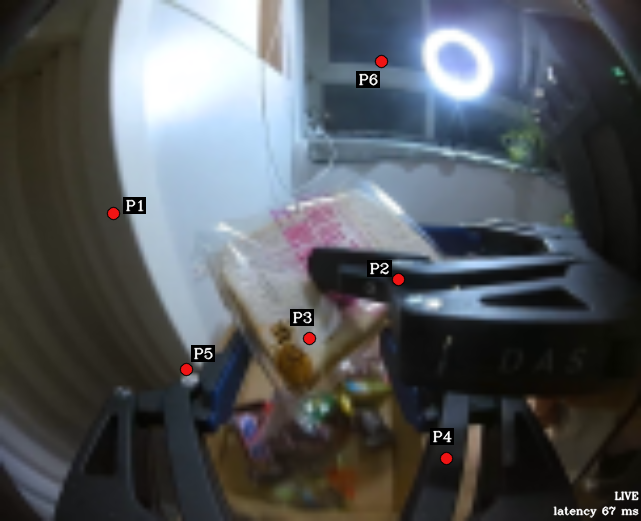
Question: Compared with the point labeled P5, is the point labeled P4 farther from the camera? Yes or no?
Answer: No

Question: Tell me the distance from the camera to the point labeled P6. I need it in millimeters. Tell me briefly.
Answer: Around 1057 millimeters.

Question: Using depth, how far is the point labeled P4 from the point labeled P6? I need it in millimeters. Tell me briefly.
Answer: roughly 1665 millimeters

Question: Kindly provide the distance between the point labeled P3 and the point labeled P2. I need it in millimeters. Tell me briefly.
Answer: roughly 49 millimeters

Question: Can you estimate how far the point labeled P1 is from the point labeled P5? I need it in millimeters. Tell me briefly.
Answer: About 159 millimeters.

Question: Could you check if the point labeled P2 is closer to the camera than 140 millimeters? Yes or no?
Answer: Yes

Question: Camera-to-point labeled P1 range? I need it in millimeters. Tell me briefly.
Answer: 116 millimeters or so.

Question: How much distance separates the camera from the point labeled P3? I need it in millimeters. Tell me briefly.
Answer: I'd estimate 97 millimeters.

